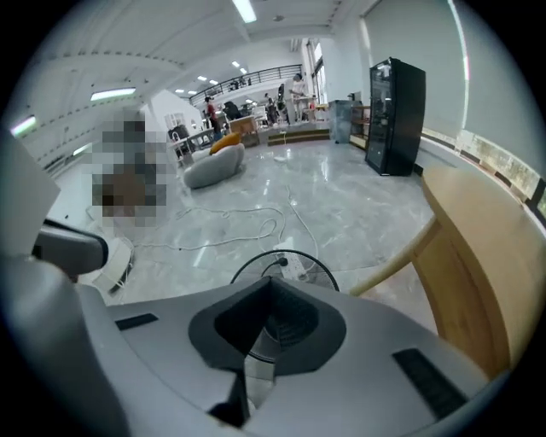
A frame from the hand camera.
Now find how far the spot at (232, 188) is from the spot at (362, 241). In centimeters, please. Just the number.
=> 120.9
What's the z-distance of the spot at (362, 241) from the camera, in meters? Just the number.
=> 0.560
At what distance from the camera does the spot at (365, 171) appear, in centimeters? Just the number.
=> 111.0
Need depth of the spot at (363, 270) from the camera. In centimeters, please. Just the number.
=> 45.1
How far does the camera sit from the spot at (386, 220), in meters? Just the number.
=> 0.613
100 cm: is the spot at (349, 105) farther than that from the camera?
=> yes
